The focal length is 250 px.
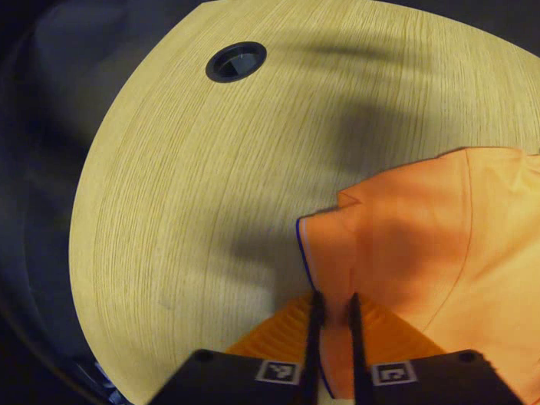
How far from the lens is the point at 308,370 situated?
7.0 centimetres

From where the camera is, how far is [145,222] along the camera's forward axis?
196 mm

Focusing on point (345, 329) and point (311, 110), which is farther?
point (311, 110)

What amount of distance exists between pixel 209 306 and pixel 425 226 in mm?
168

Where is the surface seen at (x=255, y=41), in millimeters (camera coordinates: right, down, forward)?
(-28, -183, 201)

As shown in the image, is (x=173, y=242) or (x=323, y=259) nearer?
(x=323, y=259)

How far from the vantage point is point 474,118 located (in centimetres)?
13.3

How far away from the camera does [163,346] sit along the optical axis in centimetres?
18.1

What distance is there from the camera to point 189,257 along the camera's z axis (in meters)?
0.179

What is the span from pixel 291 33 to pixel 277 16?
4.9 cm

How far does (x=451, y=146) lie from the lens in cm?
13.7

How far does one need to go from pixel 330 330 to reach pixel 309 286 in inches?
1.41

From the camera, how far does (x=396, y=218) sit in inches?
5.54

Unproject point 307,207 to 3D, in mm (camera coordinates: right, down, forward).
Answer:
(25, 4, 160)

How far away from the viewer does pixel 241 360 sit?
0.072m

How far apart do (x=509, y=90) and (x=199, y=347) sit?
385mm

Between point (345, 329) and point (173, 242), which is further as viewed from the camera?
point (173, 242)

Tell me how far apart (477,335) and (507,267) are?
0.213 ft

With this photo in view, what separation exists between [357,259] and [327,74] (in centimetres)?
16.5

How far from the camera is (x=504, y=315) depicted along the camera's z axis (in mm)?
102

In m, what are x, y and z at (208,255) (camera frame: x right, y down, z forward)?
(-0.047, 0.043, 0.175)
